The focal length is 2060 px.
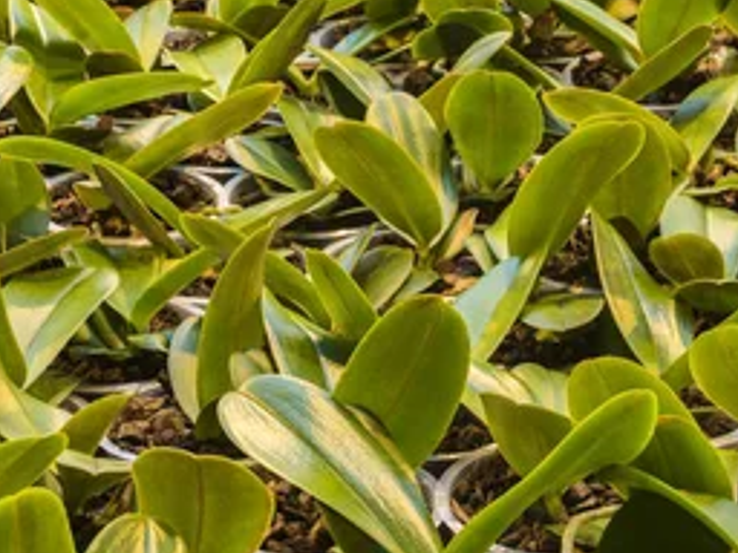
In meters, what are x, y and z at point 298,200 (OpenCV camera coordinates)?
(-0.04, -0.04, 1.08)

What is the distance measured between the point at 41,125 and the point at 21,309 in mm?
211

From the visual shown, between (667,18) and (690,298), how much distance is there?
0.28 m

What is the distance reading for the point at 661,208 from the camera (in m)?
1.08

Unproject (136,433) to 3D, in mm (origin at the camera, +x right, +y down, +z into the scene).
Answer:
(-111, 75, 992)

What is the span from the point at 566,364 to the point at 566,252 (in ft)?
0.35

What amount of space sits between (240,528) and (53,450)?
8 centimetres

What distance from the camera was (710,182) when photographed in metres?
1.18

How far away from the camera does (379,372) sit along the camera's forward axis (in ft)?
2.90

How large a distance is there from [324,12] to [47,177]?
195mm

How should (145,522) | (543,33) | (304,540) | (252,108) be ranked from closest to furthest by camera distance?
(145,522), (304,540), (252,108), (543,33)

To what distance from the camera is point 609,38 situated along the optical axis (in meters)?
1.25

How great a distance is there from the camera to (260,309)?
3.16 feet

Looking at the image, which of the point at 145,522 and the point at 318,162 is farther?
the point at 318,162

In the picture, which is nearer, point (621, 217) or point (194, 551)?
point (194, 551)

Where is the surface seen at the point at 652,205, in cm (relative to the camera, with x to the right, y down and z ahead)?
(15, -4, 107)

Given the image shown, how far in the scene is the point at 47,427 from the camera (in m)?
0.92

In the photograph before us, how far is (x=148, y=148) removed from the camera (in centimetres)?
112

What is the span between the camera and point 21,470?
0.83m

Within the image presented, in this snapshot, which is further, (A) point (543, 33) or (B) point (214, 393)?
(A) point (543, 33)

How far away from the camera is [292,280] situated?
1.01 meters

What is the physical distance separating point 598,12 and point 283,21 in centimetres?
20

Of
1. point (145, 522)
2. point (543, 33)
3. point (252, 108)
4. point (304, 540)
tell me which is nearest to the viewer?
point (145, 522)
